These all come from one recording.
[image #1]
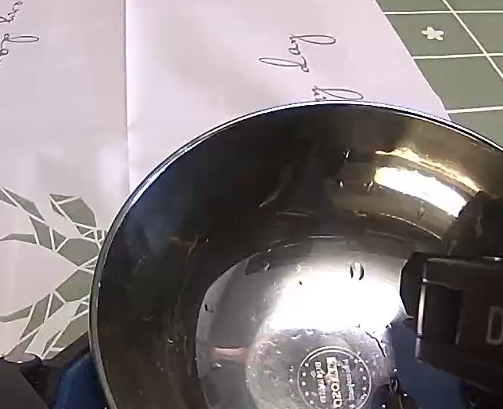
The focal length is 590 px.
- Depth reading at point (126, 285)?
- approx. 135 millimeters
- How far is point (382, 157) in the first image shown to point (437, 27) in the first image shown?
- approx. 193 millimeters
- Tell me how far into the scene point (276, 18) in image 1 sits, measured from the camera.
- approx. 320 millimeters
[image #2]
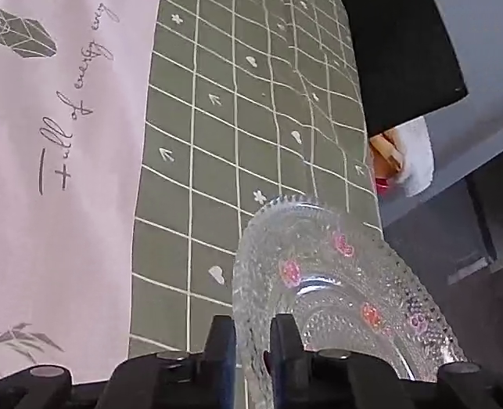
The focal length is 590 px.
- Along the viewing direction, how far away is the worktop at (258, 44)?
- approx. 652 millimeters
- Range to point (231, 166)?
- approx. 513 millimeters
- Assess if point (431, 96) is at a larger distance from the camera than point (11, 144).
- yep
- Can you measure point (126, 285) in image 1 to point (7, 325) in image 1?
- approx. 86 millimeters
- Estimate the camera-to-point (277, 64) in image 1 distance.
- approx. 290 millimeters
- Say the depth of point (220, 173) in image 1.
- approx. 156 millimeters
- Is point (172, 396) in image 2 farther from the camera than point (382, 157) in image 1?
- nope
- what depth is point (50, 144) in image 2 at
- approx. 393 millimeters
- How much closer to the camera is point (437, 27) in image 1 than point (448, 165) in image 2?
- 1302 millimeters
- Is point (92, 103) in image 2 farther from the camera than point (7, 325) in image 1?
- yep
